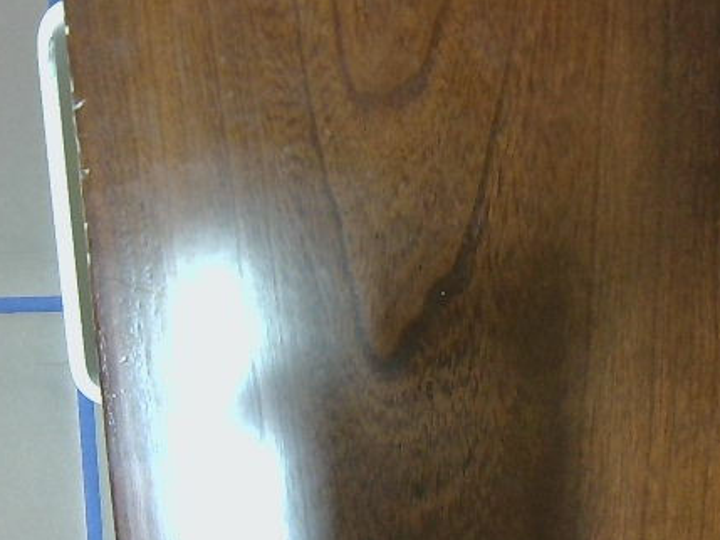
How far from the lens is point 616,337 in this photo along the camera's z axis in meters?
0.267

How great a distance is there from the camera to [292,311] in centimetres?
27.3

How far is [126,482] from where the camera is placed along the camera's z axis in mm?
281

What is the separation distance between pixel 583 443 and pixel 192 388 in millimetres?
140

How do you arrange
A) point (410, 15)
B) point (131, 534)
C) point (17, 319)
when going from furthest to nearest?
1. point (17, 319)
2. point (131, 534)
3. point (410, 15)

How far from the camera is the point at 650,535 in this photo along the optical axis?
272 millimetres

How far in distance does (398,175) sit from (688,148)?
9.8 cm

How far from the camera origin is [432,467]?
276 millimetres

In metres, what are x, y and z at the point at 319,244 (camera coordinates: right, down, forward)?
(-0.014, -0.009, 0.270)

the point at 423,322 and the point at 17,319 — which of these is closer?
the point at 423,322

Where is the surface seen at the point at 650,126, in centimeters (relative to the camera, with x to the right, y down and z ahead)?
(9.7, -4.8, 25.9)

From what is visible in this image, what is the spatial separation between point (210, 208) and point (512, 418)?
0.129m

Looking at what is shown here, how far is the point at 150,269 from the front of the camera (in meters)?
0.274

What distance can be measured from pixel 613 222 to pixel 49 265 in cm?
36.5

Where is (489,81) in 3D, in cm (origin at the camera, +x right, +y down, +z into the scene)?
(4.3, -6.3, 26.2)

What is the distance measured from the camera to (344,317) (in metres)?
0.272

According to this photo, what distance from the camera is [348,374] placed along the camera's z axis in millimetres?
274

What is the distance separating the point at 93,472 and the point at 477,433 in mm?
325

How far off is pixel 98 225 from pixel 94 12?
7.1 cm

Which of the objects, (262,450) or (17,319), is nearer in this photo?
(262,450)

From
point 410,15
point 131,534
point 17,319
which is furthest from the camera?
point 17,319

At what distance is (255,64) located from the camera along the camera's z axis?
0.872 ft
